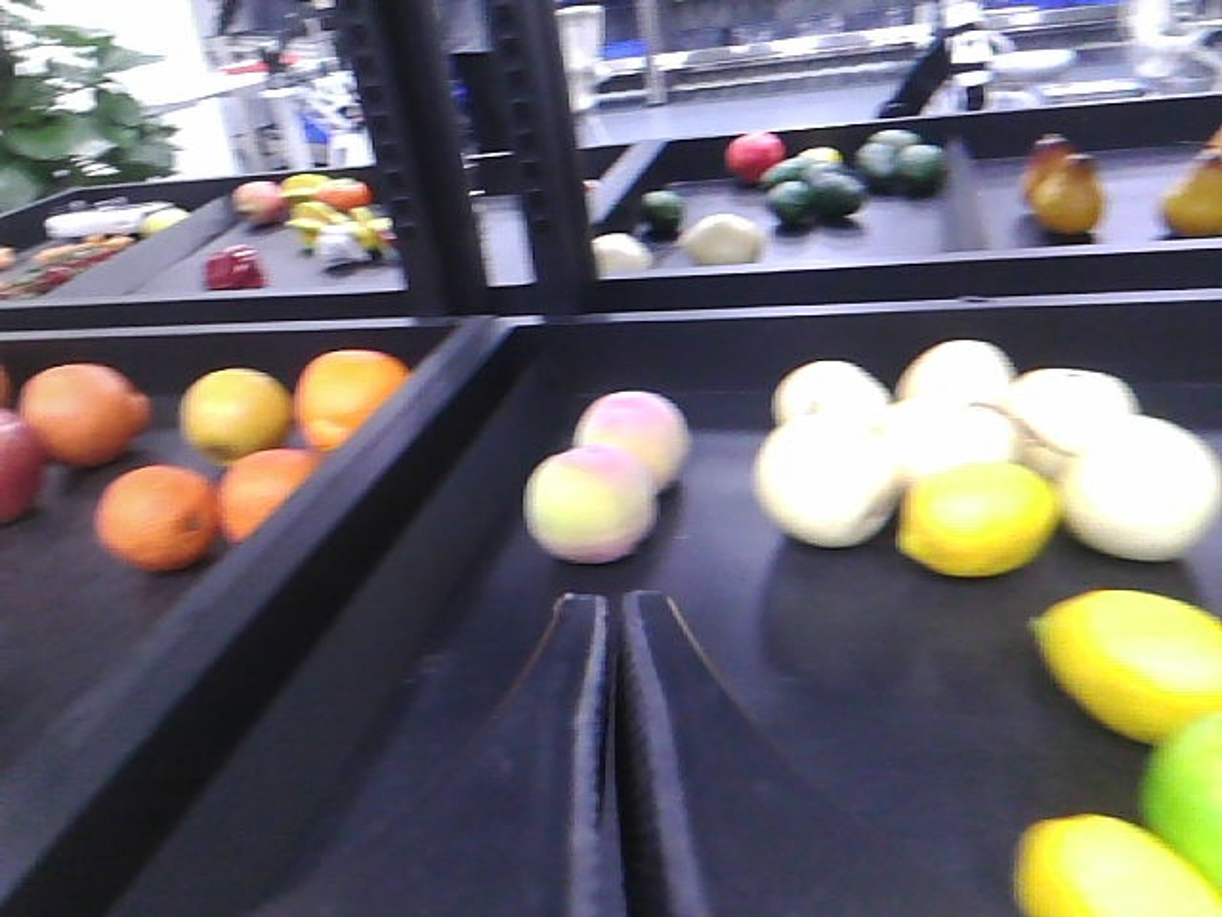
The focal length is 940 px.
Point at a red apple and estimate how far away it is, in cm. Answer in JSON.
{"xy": [757, 151], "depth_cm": 144.9}
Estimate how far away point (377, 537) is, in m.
0.604
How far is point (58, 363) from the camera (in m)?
1.005
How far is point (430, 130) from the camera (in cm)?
85.9
